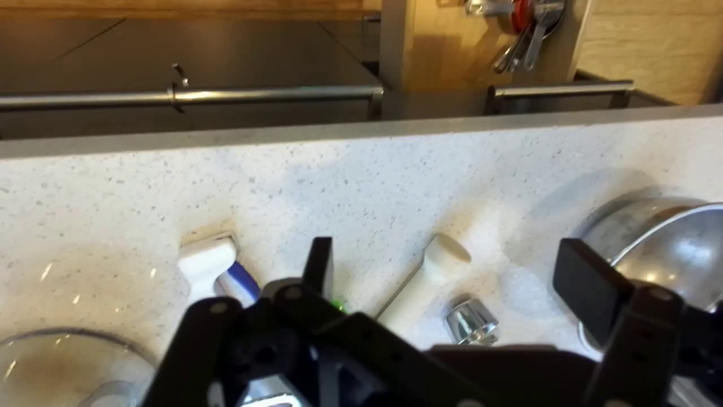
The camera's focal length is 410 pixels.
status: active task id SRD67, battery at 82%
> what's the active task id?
the active task id is SRD67.
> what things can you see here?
i can see a speckled white countertop, a metal bowl, a glass lid, a white-handled tool, a pale rod with a rounded end, a small shiny metal piece, and an open drawer with utensils.
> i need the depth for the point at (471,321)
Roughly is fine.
417 millimetres
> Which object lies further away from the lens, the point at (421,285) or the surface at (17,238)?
the point at (421,285)
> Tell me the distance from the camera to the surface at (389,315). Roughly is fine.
399 millimetres
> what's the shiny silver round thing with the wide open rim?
it's a metal bowl.
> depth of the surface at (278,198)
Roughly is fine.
333 millimetres
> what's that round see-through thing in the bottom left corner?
it looks like a glass lid, probably for a pot or pan.
